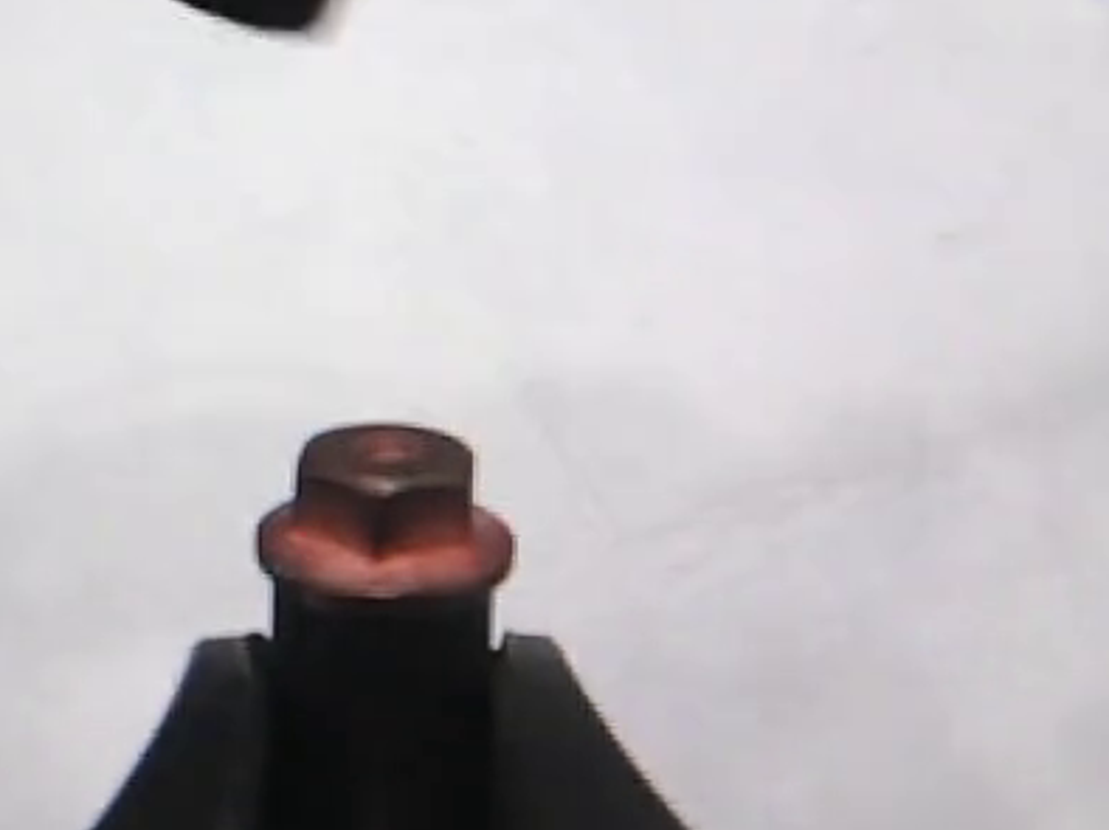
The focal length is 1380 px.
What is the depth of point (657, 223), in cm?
50.8
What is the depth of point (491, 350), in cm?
47.9
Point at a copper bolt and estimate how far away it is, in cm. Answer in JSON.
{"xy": [381, 521], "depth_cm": 9.9}
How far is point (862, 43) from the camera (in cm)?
55.7
